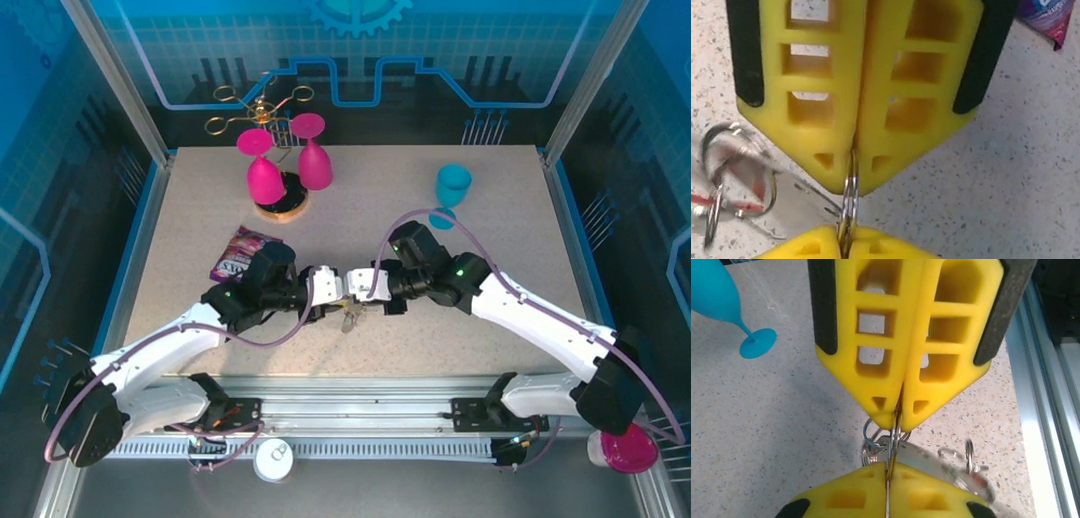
To line up with the red tag located at (699, 198), the gripper must shift left.
Only counting the approach direction, the red tag located at (699, 198) is forward of the fingertip plane by 0.136 meters.
